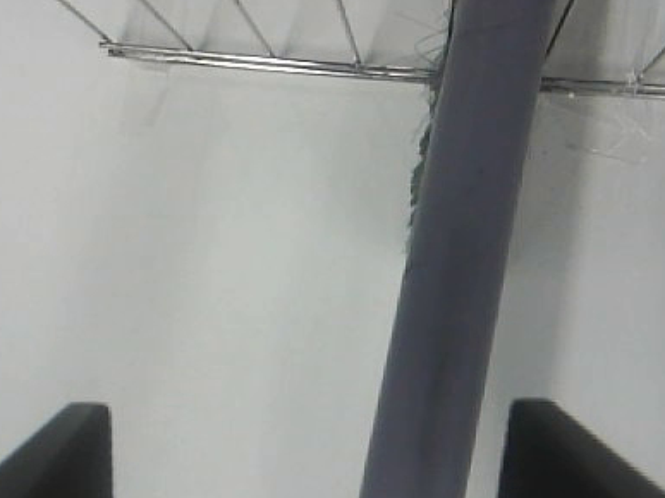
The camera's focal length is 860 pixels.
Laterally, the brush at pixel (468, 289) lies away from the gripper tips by 4.7 centimeters right.
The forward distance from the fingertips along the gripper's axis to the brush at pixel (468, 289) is 11.1 centimeters.
